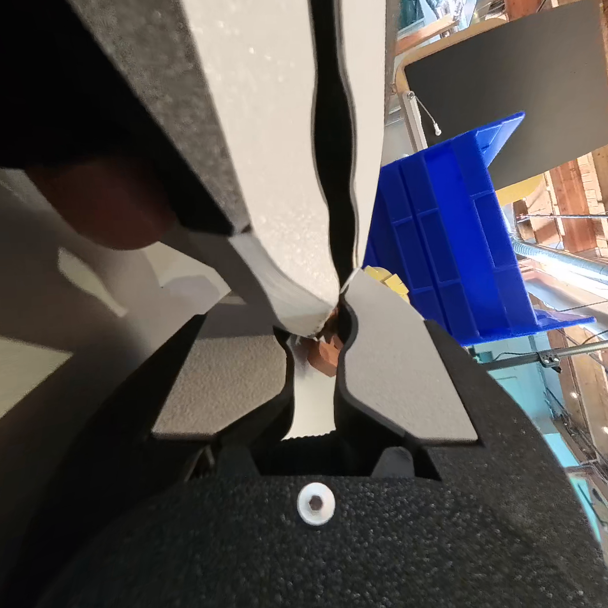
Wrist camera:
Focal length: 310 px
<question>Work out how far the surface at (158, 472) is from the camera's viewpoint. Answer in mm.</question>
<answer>60 mm</answer>
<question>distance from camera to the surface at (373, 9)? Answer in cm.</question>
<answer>6.6 cm</answer>
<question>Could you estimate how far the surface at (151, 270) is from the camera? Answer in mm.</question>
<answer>125 mm</answer>
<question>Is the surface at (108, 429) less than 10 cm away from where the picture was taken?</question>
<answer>yes</answer>
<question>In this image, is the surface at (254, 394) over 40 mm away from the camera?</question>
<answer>yes</answer>
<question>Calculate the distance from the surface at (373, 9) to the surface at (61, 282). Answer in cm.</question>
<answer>10.9 cm</answer>
